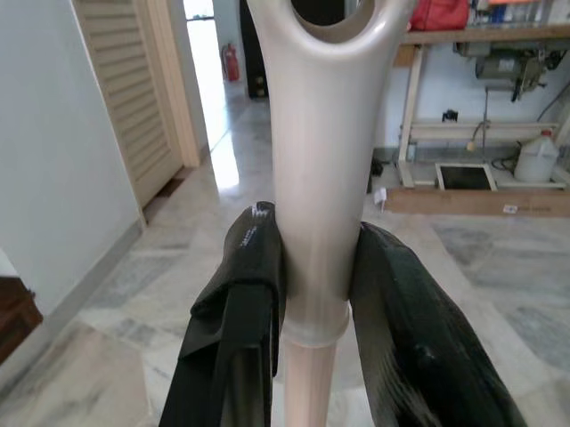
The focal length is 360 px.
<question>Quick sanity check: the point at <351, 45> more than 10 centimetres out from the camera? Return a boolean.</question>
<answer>false</answer>
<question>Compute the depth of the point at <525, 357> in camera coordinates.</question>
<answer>92.8 centimetres</answer>
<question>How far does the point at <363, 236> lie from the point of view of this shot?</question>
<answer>9.1 centimetres</answer>
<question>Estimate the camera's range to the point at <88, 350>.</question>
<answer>101.0 centimetres</answer>
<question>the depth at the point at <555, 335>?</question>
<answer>97.5 centimetres</answer>
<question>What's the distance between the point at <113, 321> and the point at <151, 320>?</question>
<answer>11.9 centimetres</answer>
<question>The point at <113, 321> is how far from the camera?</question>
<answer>110.2 centimetres</answer>
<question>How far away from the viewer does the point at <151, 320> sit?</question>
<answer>109.7 centimetres</answer>
